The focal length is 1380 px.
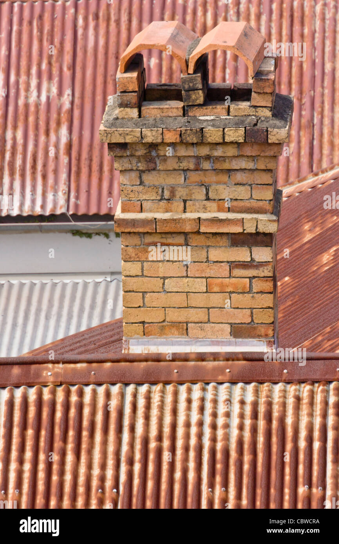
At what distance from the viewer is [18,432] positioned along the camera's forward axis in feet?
25.7

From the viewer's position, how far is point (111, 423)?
7.87 meters

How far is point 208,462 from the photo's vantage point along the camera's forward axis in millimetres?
7547

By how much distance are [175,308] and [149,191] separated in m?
0.78

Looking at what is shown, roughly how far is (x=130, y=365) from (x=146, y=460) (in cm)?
72

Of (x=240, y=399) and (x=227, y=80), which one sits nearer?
(x=240, y=399)

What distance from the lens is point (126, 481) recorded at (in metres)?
7.48

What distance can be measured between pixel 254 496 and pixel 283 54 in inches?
470

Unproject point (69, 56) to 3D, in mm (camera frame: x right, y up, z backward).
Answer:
(-1337, 2869, -18422)

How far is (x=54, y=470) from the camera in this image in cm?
760

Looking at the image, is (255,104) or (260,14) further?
(260,14)

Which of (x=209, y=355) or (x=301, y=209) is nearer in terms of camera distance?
(x=209, y=355)

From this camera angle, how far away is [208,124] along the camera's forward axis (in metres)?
8.01

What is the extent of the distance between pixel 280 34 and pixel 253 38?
10388mm

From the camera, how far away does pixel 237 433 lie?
304 inches

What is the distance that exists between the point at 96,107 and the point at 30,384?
10.5 meters

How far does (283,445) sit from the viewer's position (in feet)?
25.0

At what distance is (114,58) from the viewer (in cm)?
1842

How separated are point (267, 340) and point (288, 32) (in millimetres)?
10733

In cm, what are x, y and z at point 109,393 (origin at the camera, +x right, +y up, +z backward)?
(-35, -71, -808)

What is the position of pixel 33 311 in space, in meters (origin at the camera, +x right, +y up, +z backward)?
(-1.71, -0.50, -17.44)
